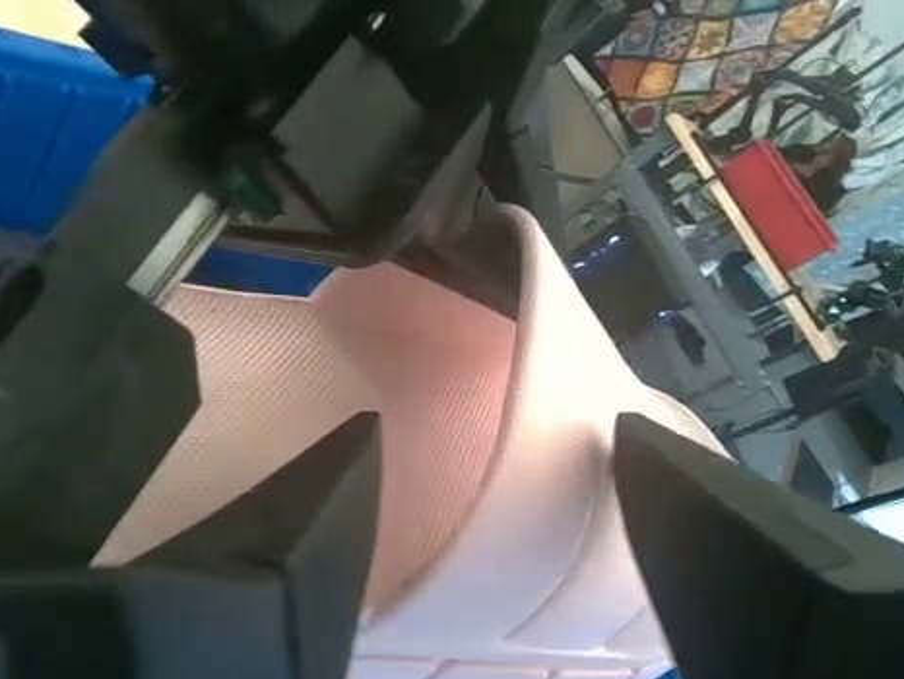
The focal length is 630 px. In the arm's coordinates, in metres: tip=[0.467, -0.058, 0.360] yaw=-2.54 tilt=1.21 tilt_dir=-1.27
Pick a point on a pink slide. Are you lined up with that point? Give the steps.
Pink slide: at (509, 614)
Going straight down, the gripper lands at: (487, 455)
Offset right in the image ≈ 0.013 m
Offset up in the image ≈ -0.021 m
Image right, in the arm's axes = (cos(yaw), sin(yaw)) = (cos(-2.54), sin(-2.54)) = (-0.824, -0.566)
Image up, in the arm's axes = (-sin(yaw), cos(yaw)) = (0.566, -0.824)
Move = offset right × image right + offset up × image up = 0.013 × (-0.824, -0.566) + (-0.021) × (0.566, -0.824) = (-0.023, 0.010) m
Target = tip + move = (0.467, -0.058) + (-0.023, 0.010) = (0.444, -0.048) m
Distance to move = √((-0.023)² + 0.010²) = 0.025 m
Lined up (within 0.02 m)? 0.025 ≥ 0.02, so no
